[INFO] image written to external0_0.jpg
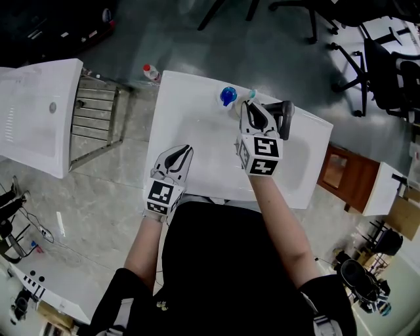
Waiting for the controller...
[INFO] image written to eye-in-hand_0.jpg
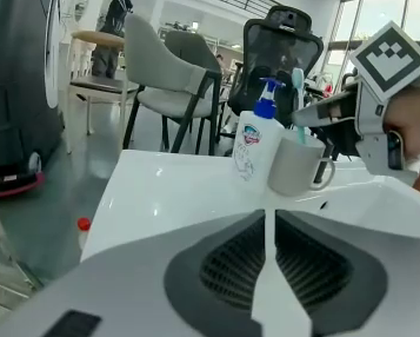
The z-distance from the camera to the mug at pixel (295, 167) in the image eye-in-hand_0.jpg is 24.6 cm.
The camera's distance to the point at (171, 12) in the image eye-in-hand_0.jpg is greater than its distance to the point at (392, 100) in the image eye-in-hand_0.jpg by 415.9 cm.
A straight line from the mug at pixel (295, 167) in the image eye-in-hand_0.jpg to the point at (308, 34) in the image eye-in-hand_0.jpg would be 99.4 cm long.
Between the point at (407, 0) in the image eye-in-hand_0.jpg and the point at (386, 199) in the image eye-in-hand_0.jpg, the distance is 548.5 cm.
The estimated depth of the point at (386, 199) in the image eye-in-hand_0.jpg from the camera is 33.3 cm.
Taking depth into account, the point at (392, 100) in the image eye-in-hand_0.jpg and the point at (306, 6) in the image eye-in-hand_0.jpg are 701.8 cm apart.
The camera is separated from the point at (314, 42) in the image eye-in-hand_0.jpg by 74.4 cm.
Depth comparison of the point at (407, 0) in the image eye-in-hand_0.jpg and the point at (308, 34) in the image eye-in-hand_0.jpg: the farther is the point at (407, 0) in the image eye-in-hand_0.jpg.
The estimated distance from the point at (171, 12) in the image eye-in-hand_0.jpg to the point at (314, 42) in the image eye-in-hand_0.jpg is 559.7 cm.
